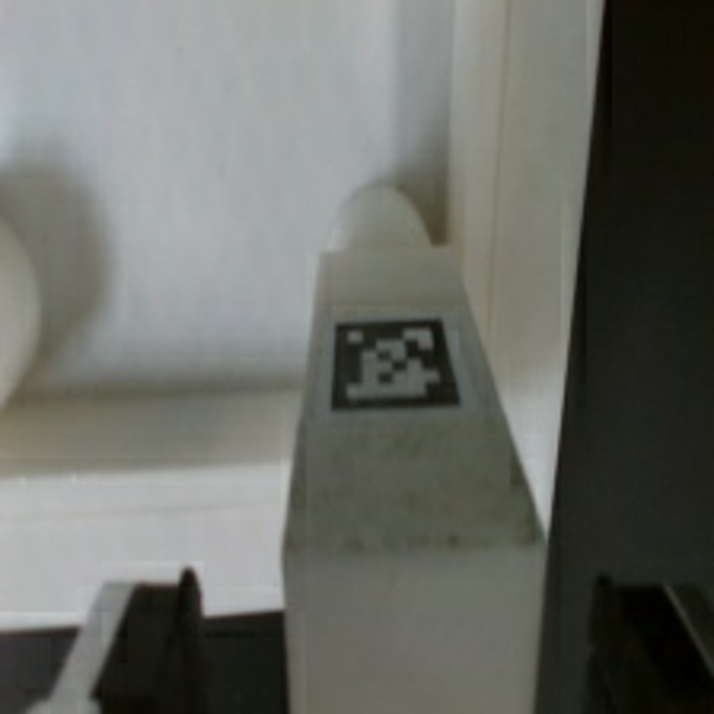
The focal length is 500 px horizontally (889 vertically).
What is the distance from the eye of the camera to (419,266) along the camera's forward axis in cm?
10.7

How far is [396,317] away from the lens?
0.089m

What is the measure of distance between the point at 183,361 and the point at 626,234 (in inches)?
5.25

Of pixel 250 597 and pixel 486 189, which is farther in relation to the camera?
pixel 250 597

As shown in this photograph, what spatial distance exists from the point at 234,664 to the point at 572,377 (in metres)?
0.130

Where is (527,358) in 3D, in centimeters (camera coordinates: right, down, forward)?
(4.2, 0.1, 12.7)

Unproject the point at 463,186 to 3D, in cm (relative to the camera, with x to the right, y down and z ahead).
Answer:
(2.4, -2.2, 12.1)

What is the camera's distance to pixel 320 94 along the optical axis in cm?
13.4

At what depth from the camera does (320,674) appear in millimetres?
62

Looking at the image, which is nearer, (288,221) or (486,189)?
(486,189)

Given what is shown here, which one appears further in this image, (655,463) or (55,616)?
(655,463)

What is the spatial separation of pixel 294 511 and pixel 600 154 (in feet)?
0.379

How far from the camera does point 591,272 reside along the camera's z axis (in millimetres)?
152

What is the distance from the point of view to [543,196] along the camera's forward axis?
0.117 metres

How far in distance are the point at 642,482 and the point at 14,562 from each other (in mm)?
191

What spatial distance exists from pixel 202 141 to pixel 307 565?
3.70 inches

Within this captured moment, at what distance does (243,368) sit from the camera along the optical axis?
15.2cm

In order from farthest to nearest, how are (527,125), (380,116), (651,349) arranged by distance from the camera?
(651,349) → (380,116) → (527,125)

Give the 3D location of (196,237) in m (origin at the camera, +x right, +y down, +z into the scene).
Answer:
(-0.047, -0.018, 0.142)

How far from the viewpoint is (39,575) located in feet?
0.447

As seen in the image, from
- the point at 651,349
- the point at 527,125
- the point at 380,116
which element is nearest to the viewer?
the point at 527,125

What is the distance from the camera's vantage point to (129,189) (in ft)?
0.454

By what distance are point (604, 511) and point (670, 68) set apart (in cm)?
8.2
